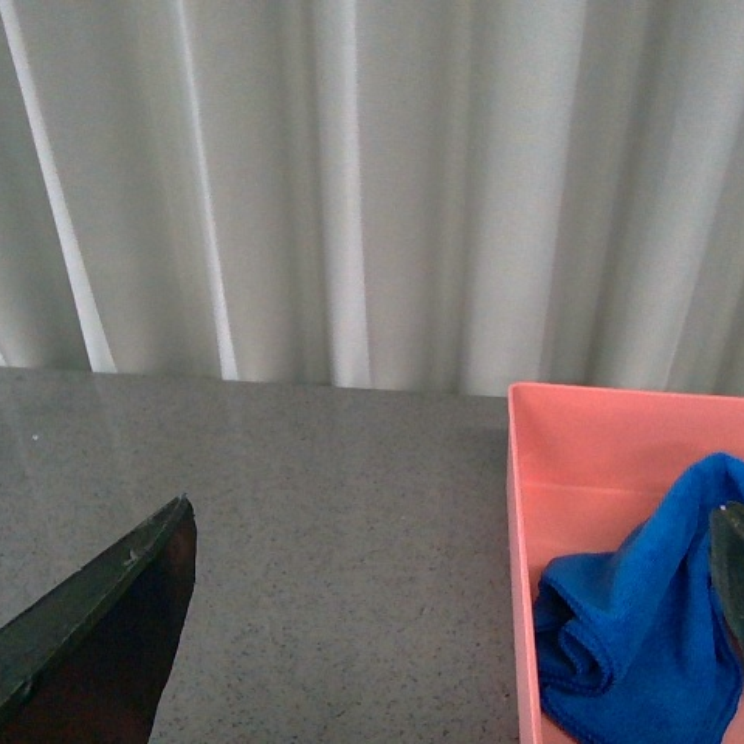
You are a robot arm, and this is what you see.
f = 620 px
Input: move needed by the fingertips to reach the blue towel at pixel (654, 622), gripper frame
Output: right 16.3 centimetres; down 26.7 centimetres; forward 19.1 centimetres
